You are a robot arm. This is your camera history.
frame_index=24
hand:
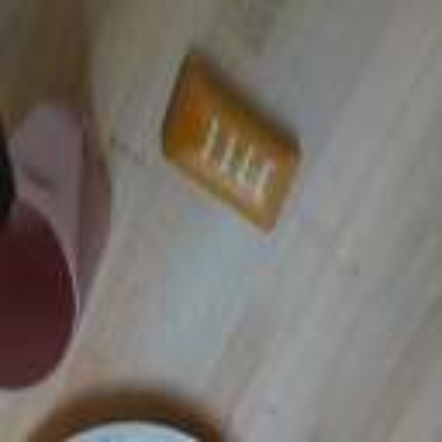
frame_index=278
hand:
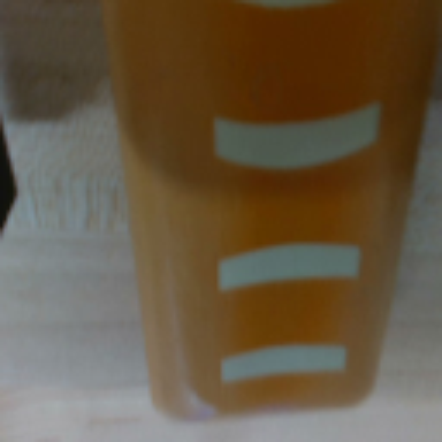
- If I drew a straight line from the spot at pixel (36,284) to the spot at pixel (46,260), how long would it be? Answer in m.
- 0.006 m
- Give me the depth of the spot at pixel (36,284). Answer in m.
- 0.091 m
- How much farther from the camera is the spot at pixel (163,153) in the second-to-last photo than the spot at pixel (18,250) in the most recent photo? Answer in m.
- 0.214 m
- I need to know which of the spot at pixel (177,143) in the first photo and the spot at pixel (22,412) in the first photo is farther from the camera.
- the spot at pixel (22,412) in the first photo
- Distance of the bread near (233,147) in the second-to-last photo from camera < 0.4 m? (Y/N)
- Y
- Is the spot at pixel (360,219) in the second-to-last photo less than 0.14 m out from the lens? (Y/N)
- N
